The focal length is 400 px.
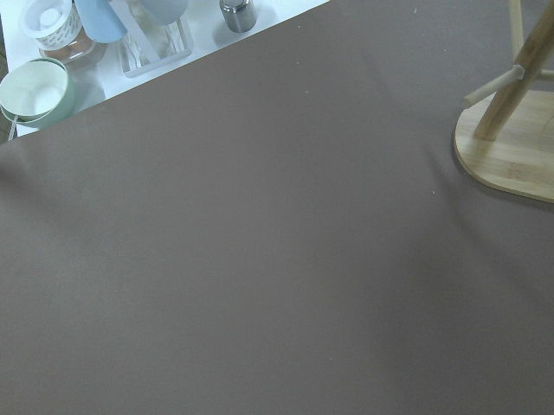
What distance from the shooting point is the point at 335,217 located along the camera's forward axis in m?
0.485

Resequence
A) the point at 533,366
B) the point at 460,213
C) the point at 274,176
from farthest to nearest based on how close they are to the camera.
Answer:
the point at 274,176 > the point at 460,213 > the point at 533,366

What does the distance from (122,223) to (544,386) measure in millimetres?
515

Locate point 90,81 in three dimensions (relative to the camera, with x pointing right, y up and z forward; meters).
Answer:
(-0.350, 0.241, 0.754)

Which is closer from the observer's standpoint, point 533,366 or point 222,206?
point 533,366

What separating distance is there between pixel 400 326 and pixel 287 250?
0.495 ft

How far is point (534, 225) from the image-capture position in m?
0.442

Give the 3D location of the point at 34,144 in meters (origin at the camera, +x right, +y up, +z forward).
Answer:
(-0.366, 0.098, 0.605)

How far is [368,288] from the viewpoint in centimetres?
45.3

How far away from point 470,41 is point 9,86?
76.2 cm

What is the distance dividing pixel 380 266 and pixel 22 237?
0.483 metres

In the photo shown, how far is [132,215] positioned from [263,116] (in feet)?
0.723

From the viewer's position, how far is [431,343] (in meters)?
0.424

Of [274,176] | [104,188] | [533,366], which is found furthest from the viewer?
[104,188]

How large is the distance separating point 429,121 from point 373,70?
0.105m

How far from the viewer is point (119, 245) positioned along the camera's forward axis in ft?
1.727

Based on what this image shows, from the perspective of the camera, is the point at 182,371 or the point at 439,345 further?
the point at 182,371

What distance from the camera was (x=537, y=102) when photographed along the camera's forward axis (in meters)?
0.475

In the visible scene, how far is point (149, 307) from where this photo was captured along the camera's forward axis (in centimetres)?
49.2

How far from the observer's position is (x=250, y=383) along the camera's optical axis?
44.4 cm

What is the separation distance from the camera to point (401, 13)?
55.8 centimetres

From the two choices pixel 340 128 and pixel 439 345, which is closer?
pixel 439 345

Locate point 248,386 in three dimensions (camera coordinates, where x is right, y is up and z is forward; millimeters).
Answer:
(-31, -194, 443)
